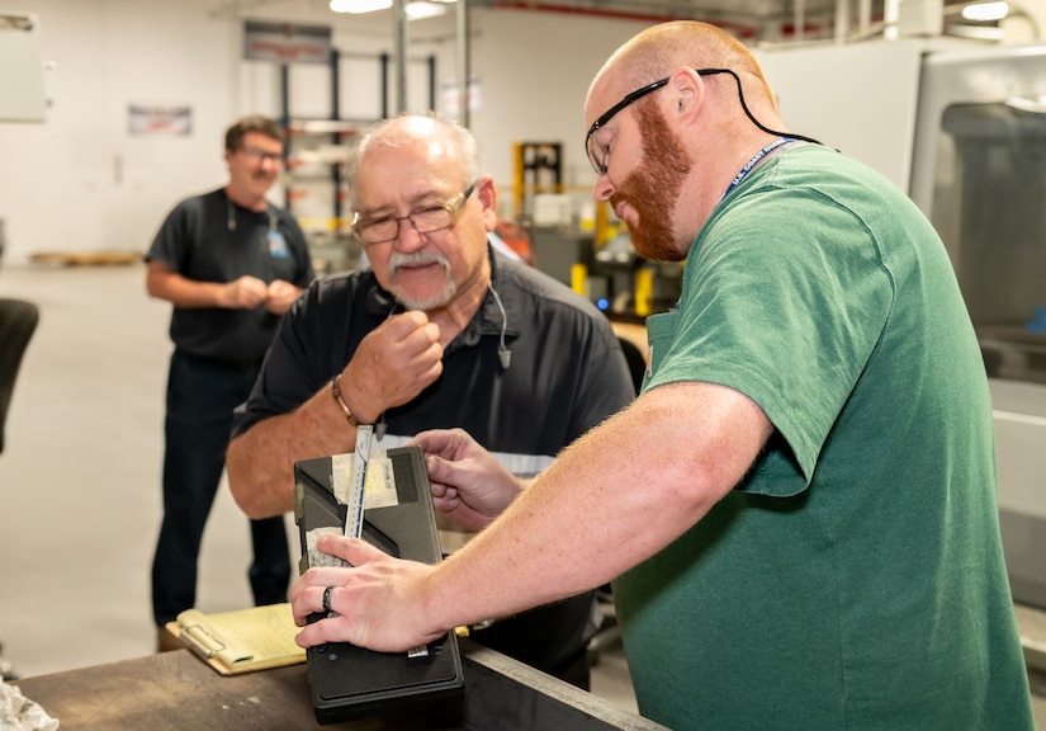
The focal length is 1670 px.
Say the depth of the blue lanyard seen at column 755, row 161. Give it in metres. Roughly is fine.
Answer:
1.82 metres
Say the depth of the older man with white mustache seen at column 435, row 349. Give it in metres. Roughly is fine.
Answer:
2.29 metres
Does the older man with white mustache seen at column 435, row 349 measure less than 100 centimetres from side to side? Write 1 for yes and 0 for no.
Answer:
1
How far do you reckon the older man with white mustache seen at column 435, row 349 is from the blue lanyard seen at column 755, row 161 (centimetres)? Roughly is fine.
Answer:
63 centimetres
